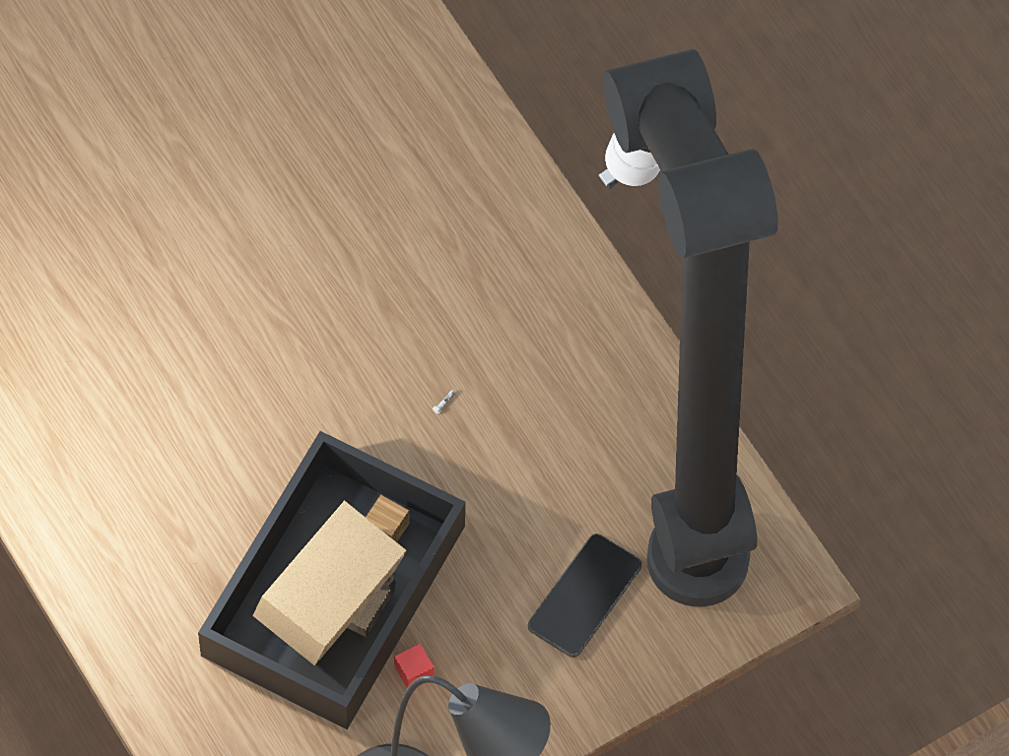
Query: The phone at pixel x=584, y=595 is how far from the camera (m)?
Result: 4.94 meters
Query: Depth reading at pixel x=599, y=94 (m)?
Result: 6.18 meters
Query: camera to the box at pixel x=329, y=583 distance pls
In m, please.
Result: 4.82 meters
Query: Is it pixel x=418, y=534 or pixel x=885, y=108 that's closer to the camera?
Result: pixel x=418, y=534
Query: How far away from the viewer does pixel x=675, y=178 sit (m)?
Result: 4.29 meters
